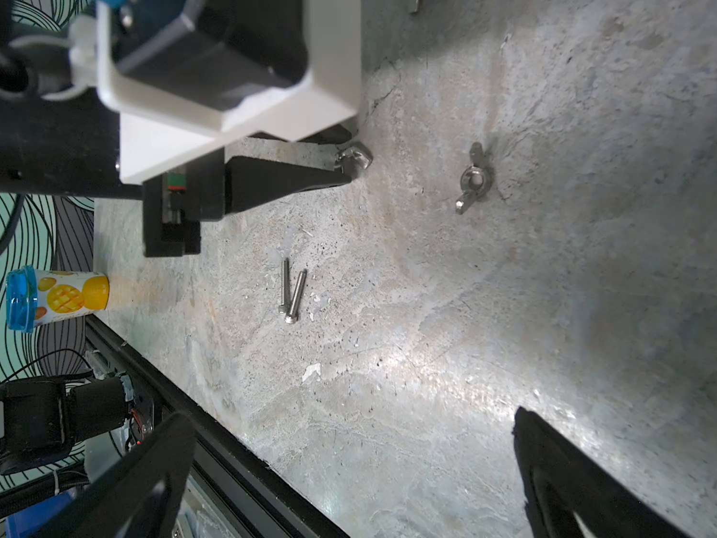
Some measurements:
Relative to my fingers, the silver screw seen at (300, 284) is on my left.
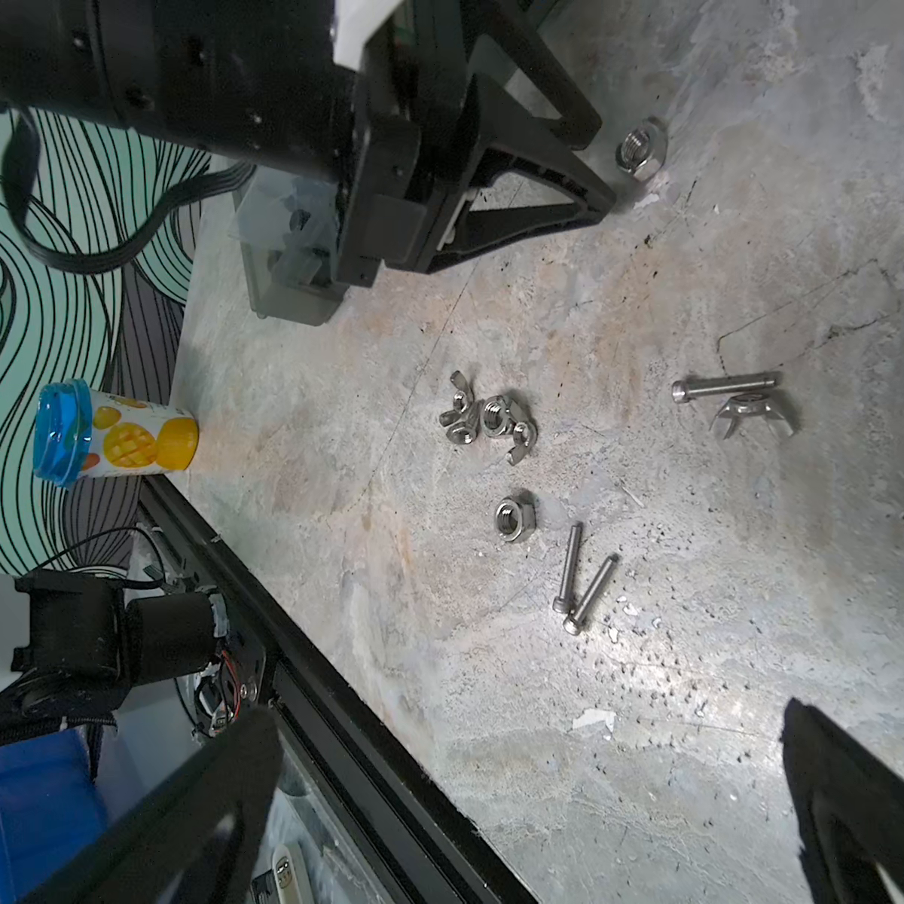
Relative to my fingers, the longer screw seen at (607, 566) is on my right.
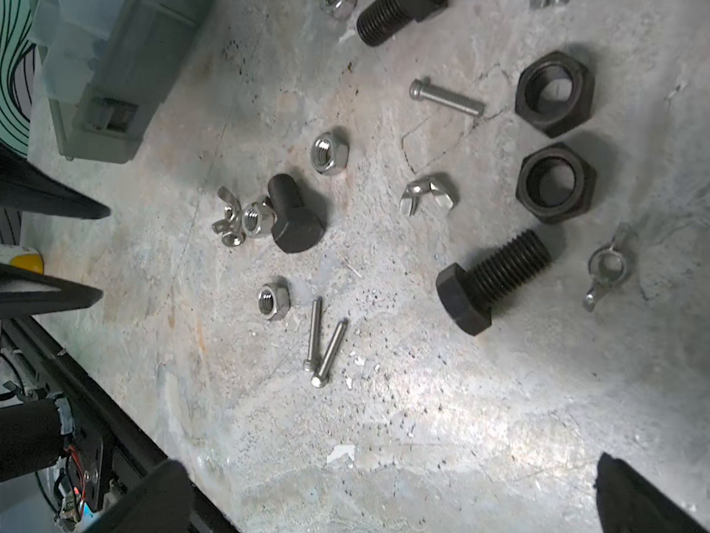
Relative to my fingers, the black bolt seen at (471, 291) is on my right.
